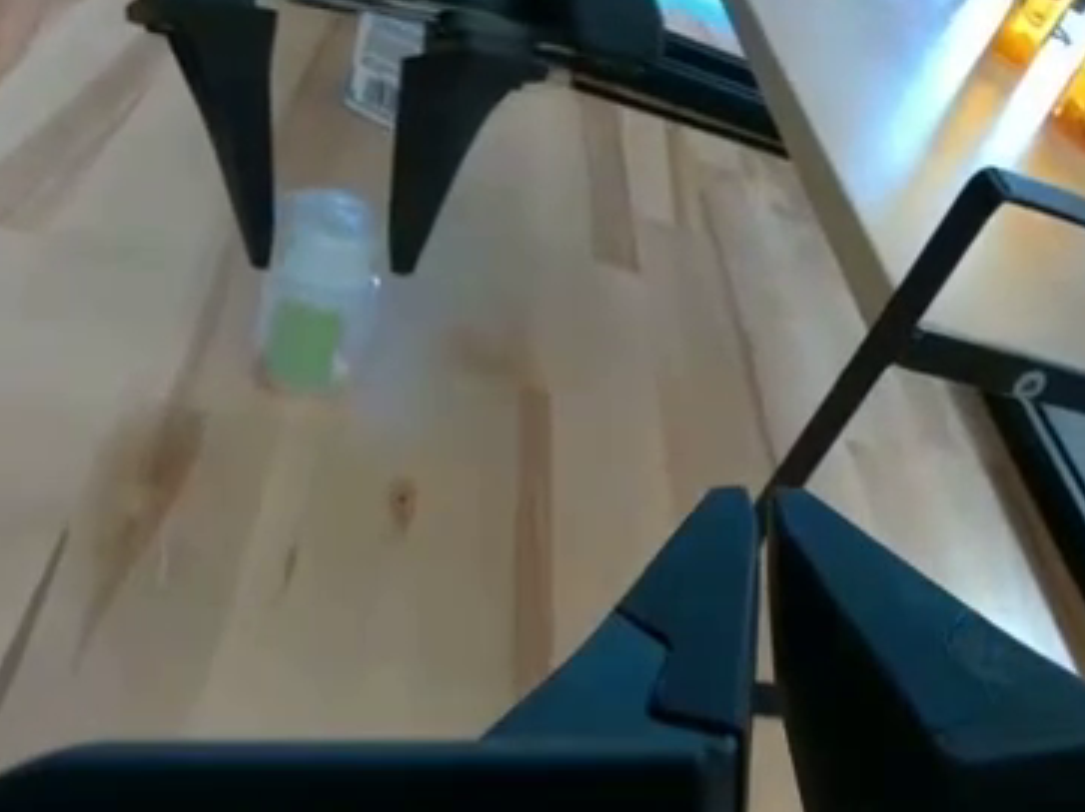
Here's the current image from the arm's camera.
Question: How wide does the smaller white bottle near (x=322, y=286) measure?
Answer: 32 mm

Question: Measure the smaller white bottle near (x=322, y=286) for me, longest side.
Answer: 67 mm

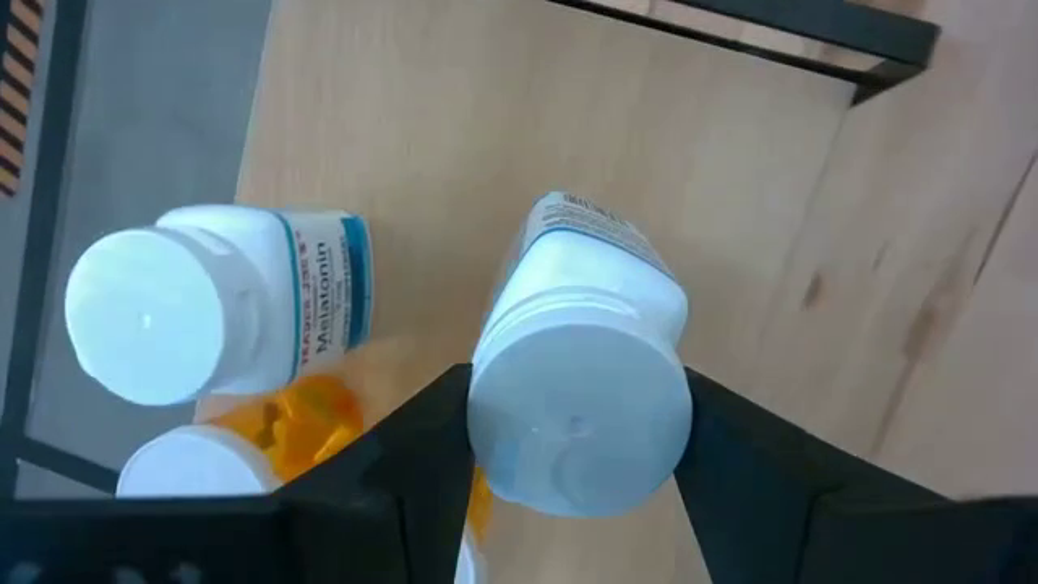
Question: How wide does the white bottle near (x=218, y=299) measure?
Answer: 47 mm

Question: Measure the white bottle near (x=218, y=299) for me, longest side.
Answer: 82 mm

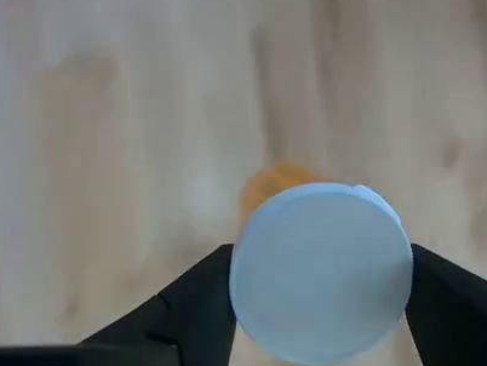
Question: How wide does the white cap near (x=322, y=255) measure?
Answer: 43 mm

